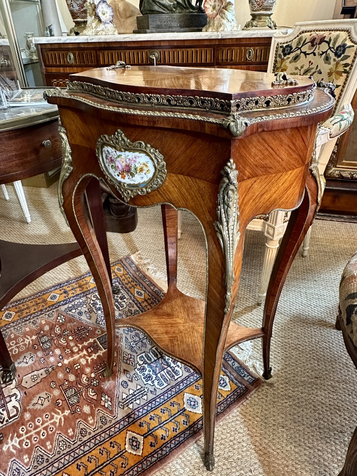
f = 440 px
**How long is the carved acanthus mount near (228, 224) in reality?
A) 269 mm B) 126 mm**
A

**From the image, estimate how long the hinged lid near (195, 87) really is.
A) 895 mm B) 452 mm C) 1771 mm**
B

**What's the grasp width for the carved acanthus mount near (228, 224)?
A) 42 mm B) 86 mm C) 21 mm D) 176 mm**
A

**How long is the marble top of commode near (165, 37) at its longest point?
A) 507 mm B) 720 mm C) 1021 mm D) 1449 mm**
C

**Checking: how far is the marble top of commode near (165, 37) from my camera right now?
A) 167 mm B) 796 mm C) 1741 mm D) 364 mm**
C

